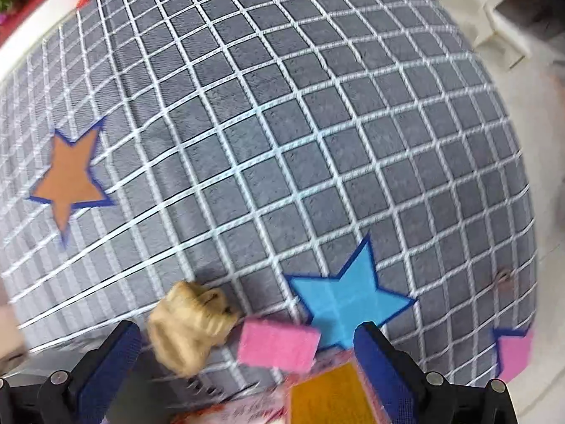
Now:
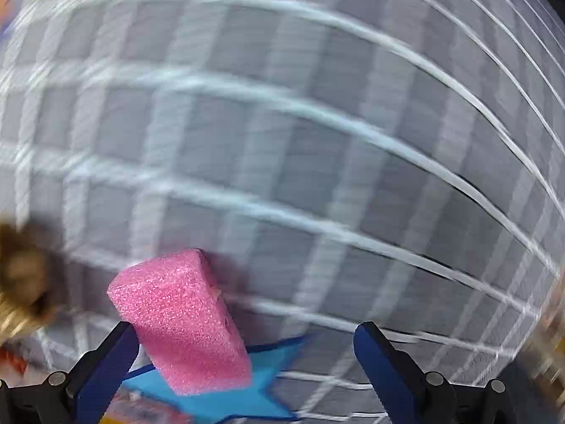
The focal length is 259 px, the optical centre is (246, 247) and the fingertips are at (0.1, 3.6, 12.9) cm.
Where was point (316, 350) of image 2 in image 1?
[381, 239]
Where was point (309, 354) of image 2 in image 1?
[380, 245]
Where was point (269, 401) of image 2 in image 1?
[388, 295]
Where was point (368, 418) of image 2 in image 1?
[460, 273]
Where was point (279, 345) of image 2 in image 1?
[358, 252]
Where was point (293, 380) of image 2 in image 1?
[386, 269]
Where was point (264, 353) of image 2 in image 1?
[356, 261]
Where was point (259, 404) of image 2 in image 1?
[383, 302]
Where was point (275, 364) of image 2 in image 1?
[369, 264]
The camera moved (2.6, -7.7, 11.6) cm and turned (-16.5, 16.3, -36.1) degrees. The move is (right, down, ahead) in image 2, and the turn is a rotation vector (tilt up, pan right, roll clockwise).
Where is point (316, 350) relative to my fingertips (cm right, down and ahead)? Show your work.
In image 1: (381, 239)
Lens distortion: large, but it mostly cancels out here
Corrected for the turn = (381, 239) rotated by (16.5, -16.3, 36.1) degrees = (305, 225)
Disparity in y = 225 - 350 = -125 px
Pixels from centre = 225 - 247 = -22 px
Depth = (focal length * move down - pixels from centre * move ahead) / disparity = (259 * (-7.7) - (-22) * 11.6) / (-125) = (-1994.3 - (-255.2)) / (-125) = -1739.1 / (-125) = 13.9 cm
Right of the camera ~ 4.1 cm
Down from the camera ~ 6.0 cm
From the fingertips = (right, down, depth) - fingertips = (4.1, 6.0, 13.9) - (0.1, 3.6, 12.9) = (4.0, 2.4, 1.0) cm
Between the fingers? no
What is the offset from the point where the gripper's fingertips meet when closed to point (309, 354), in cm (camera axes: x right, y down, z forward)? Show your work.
In image 1: (380, 245)
Lens distortion: large, but it mostly cancels out here
Corrected for the turn = (380, 245) rotated by (16.5, -16.3, 36.1) degrees = (301, 229)
Disparity in y = 229 - 354 = -125 px
Pixels from centre = 229 - 247 = -18 px
Depth = (focal length * move down - pixels from centre * move ahead) / disparity = (259 * (-7.7) - (-18) * 11.6) / (-125) = (-1994.3 - (-208.8)) / (-125) = -1785.5 / (-125) = 14.3 cm
Right of the camera ~ 3.8 cm
Down from the camera ~ 6.4 cm
From the fingertips = (right, down, depth) - fingertips = (3.8, 6.4, 14.3) - (0.1, 3.6, 12.9) = (3.7, 2.8, 1.4) cm
Between the fingers? no
